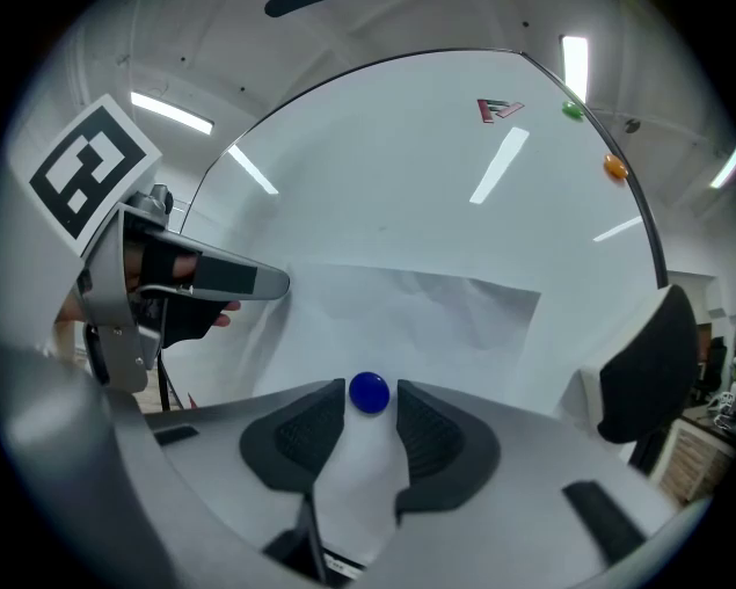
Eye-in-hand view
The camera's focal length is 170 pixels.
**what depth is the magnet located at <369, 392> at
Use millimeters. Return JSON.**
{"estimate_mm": 114}

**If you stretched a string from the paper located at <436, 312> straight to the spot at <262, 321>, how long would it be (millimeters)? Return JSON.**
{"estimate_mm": 174}

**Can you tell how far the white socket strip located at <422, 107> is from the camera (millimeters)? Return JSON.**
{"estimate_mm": null}

